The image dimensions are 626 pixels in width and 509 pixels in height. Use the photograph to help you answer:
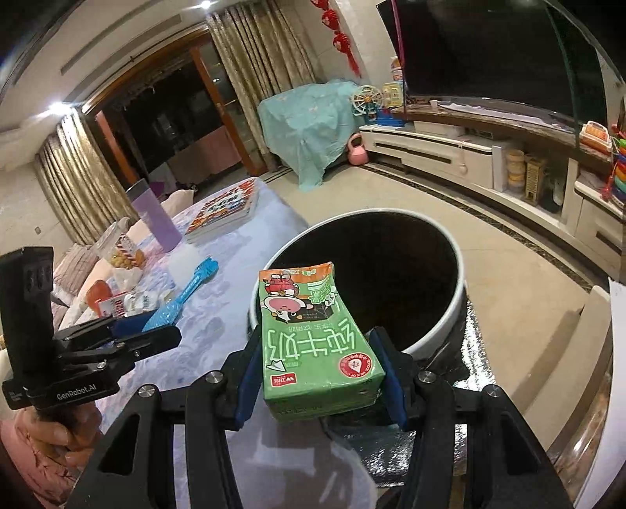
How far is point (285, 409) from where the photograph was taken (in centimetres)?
8.2

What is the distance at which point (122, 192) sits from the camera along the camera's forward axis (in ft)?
6.585

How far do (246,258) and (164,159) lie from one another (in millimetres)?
3873

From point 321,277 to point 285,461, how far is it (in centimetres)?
14.8

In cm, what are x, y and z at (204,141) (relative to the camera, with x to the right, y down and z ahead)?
(-178.2, -200.7, 309.7)

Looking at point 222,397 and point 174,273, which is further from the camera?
point 174,273

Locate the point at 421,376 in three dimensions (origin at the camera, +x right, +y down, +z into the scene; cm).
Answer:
(3.7, 3.9, 7.5)

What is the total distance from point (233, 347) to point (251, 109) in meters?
2.671

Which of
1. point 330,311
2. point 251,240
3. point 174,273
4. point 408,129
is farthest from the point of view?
point 408,129

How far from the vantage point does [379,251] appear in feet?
0.973

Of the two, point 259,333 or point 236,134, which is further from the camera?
point 236,134

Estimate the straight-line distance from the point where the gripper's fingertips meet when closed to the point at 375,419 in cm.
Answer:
9.6

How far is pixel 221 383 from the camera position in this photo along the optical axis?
7.1 cm

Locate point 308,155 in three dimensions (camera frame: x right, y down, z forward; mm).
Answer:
(-69, -869, 1706)

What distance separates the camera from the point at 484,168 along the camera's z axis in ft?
2.715

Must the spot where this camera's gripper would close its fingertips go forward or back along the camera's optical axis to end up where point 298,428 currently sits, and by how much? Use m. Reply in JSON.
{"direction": "forward", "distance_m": 0.038}

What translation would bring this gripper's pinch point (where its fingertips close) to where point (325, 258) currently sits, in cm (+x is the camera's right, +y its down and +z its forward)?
(0.8, -5.0, 17.5)

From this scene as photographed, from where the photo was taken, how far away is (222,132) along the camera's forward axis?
3.116 metres

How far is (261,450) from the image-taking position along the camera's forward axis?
0.480 feet

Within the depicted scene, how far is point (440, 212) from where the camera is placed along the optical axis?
1.061 m

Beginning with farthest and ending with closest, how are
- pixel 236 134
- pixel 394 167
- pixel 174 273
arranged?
pixel 236 134 > pixel 394 167 > pixel 174 273

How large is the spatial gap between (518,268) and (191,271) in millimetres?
981

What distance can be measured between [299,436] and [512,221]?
1.159 m

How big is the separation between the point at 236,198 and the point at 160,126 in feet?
11.747

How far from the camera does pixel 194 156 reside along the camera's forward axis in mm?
3198

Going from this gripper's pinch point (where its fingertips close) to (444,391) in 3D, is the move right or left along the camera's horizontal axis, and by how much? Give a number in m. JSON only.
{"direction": "right", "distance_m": 0.041}

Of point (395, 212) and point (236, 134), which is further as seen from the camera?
point (236, 134)
